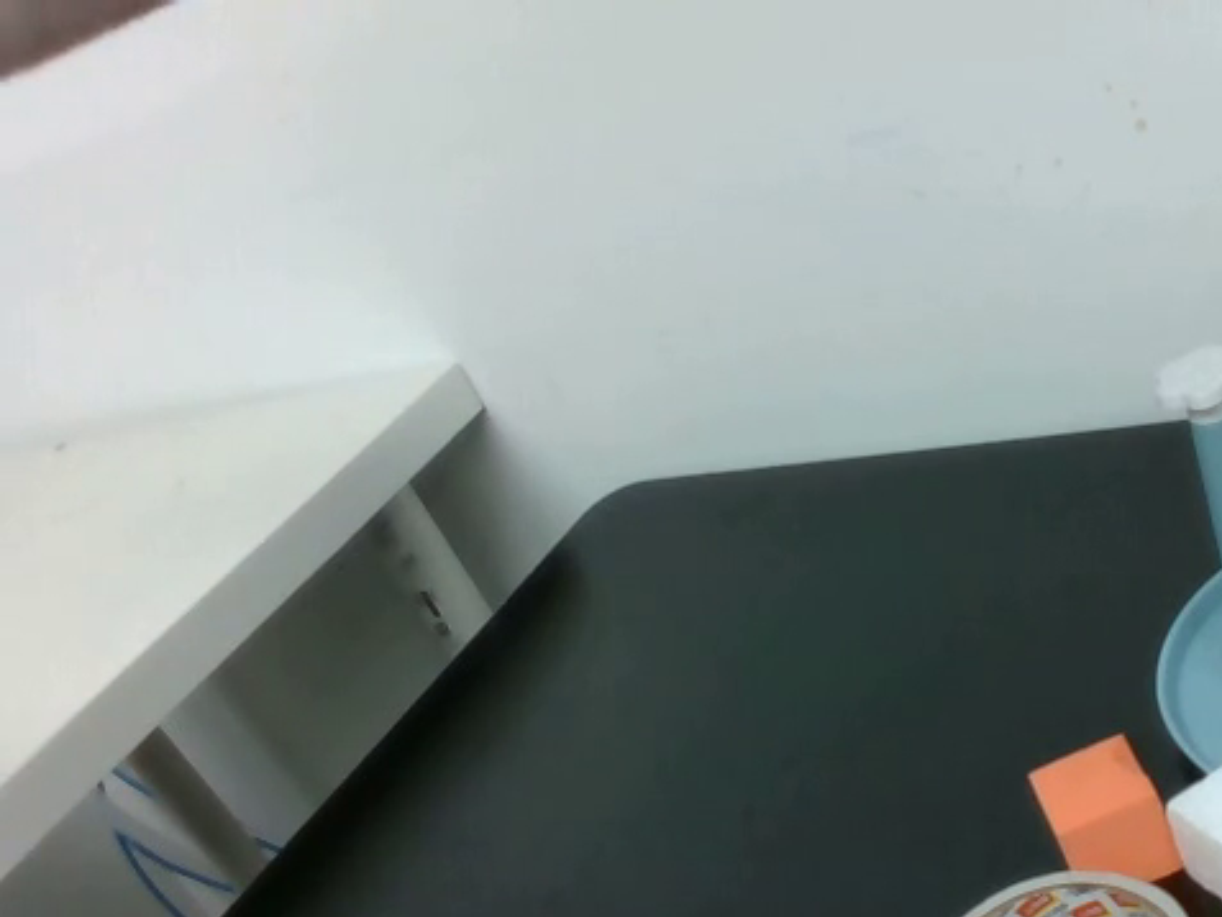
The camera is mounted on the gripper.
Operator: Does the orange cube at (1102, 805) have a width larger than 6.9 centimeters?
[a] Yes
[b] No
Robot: [b]
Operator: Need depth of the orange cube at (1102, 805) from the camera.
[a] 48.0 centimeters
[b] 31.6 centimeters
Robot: [a]
